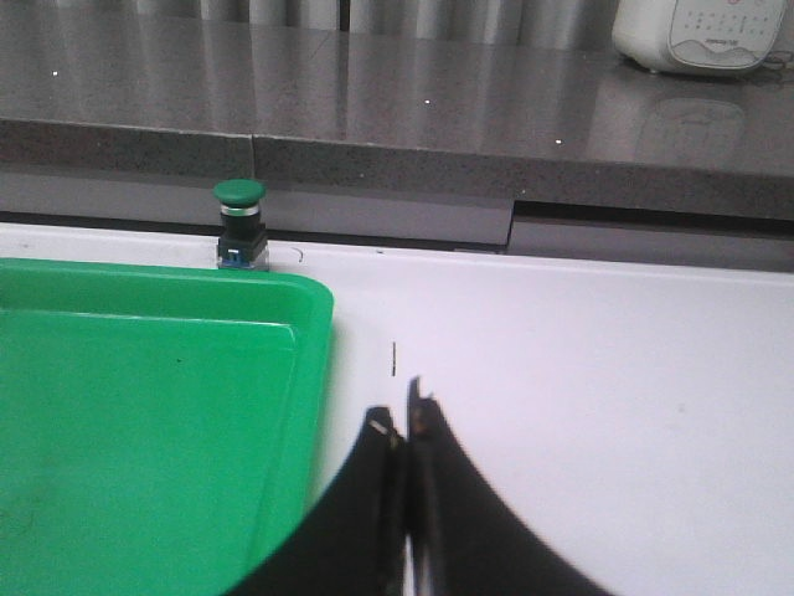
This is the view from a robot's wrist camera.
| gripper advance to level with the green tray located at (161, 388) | 22 centimeters |
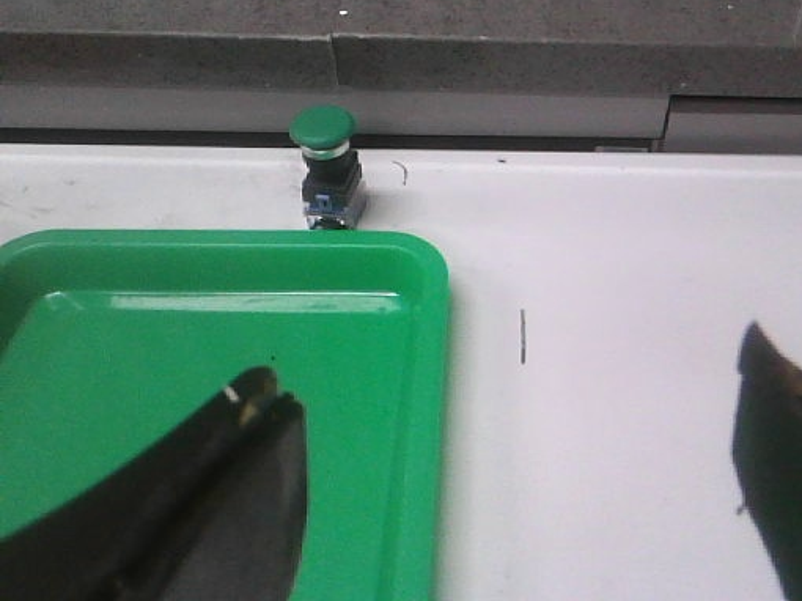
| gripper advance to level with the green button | 35 centimeters |
